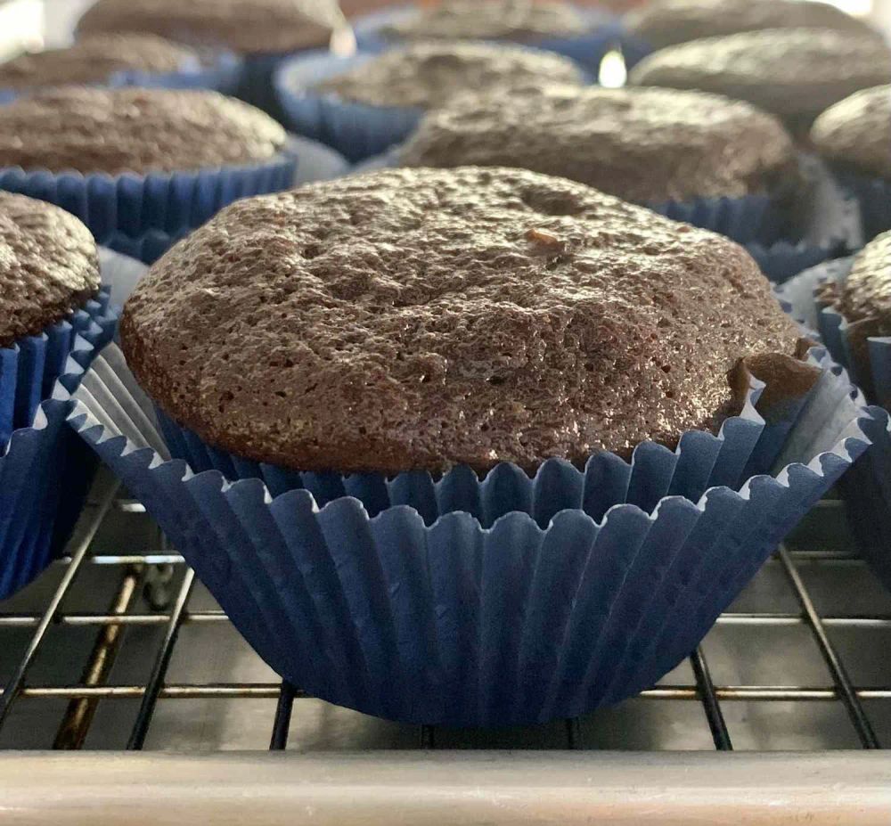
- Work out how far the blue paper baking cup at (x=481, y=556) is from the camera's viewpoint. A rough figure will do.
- 15 cm
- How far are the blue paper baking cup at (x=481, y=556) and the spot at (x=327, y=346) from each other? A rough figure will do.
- 3 cm
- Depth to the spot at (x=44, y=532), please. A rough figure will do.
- 18 cm
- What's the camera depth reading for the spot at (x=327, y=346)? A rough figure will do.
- 16 cm
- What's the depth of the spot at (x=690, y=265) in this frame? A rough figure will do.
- 17 cm
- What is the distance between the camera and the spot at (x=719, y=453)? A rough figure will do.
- 16 cm
